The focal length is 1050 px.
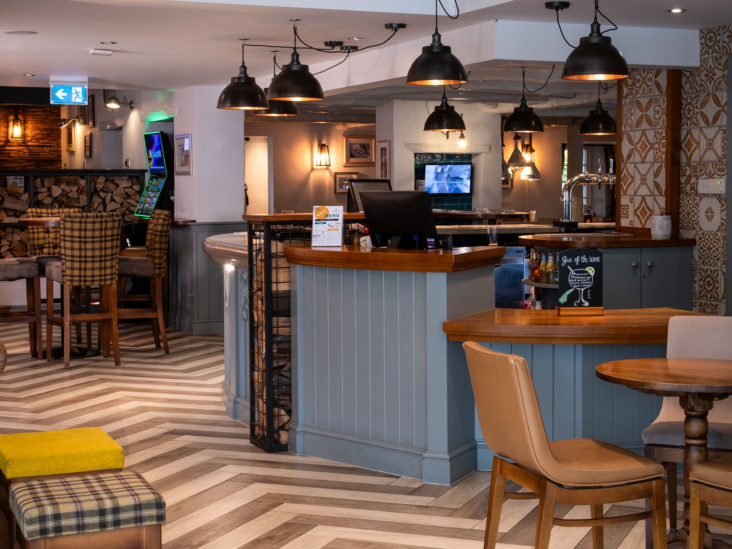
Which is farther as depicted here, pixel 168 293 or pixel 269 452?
pixel 168 293

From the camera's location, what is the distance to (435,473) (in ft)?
17.1

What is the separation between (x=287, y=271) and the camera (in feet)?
19.4

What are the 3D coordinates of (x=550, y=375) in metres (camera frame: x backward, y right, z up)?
(-5.27, 0.92, -0.51)

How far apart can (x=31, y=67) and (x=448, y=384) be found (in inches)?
252

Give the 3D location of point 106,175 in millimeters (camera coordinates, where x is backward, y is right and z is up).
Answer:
(-12259, -3064, 1172)

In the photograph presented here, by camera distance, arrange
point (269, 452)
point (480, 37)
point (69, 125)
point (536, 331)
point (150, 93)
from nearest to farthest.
1. point (536, 331)
2. point (269, 452)
3. point (480, 37)
4. point (150, 93)
5. point (69, 125)

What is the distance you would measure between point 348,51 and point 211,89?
9.26 ft

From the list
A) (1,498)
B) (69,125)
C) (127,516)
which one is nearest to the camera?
(127,516)

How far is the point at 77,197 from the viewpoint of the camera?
12554mm

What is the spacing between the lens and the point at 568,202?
8.82 meters

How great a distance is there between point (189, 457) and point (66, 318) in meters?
3.42

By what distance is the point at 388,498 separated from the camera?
16.4 feet

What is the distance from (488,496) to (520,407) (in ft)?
4.61

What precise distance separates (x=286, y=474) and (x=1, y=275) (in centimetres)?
478

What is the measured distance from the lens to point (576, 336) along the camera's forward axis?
16.1 feet

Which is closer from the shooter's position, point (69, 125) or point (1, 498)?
point (1, 498)

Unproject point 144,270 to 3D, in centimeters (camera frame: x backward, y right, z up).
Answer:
(-975, -208, 3)

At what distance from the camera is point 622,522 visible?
384 centimetres

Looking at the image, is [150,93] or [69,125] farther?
[69,125]

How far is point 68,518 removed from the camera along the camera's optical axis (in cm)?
284

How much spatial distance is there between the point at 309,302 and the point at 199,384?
255cm

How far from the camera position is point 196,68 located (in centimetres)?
950
